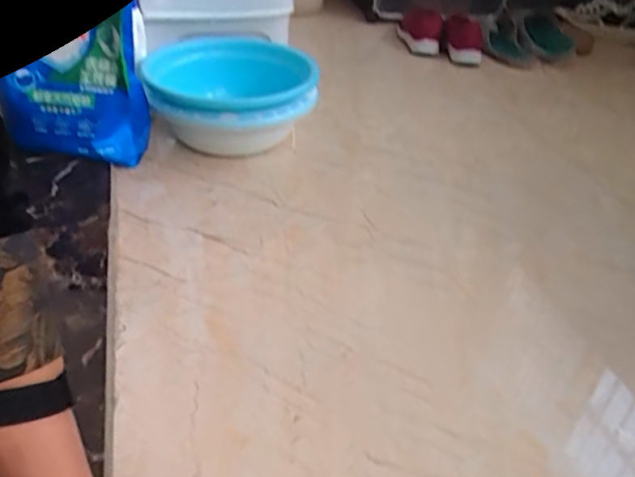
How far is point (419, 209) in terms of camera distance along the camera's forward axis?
0.882 meters

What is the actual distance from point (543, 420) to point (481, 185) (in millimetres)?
440

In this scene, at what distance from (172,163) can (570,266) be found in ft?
2.063

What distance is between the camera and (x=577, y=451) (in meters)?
0.558

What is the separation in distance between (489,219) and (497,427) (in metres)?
0.365

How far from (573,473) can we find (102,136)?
764 mm

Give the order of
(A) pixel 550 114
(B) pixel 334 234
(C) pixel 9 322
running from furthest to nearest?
1. (A) pixel 550 114
2. (B) pixel 334 234
3. (C) pixel 9 322

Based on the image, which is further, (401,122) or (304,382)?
(401,122)

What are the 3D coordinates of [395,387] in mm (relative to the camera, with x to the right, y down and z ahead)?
(83, 157, 605)

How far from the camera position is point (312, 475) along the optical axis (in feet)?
1.702

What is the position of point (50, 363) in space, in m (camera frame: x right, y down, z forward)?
(-0.166, 0.077, 0.356)

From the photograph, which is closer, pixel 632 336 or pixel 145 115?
pixel 632 336

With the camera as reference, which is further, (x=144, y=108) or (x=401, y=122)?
(x=401, y=122)

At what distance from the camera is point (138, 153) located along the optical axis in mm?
917

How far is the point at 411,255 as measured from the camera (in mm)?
803

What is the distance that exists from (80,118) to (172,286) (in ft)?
1.092

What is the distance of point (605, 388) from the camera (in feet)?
2.025

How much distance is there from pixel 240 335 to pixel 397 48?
0.963 metres

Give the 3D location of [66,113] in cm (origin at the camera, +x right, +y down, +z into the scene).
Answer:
(-37.5, -18.6, 85.7)

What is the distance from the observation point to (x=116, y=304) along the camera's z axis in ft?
2.218

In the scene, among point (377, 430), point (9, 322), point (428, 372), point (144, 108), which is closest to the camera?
point (9, 322)

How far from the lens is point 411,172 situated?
967mm

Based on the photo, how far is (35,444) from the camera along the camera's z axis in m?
0.338
